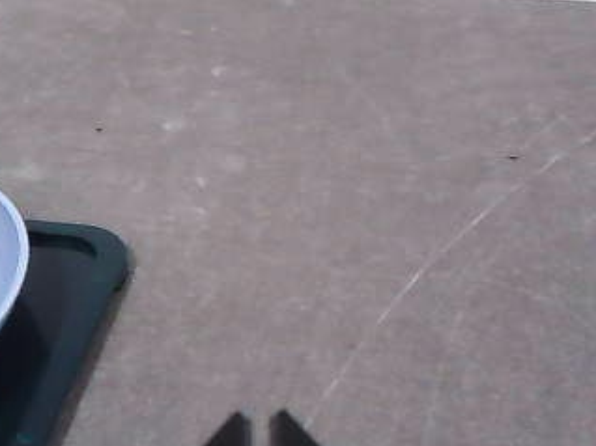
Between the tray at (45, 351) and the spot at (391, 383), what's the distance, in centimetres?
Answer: About 12.5 centimetres.
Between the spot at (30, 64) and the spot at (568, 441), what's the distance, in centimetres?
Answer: About 39.4 centimetres.
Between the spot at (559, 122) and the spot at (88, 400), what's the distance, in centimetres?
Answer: About 33.6 centimetres.
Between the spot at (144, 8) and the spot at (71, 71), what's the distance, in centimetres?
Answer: About 12.8 centimetres.
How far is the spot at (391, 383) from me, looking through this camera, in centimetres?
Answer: 30.6 centimetres or so.
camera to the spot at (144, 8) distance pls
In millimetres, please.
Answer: I'd say 628 millimetres.
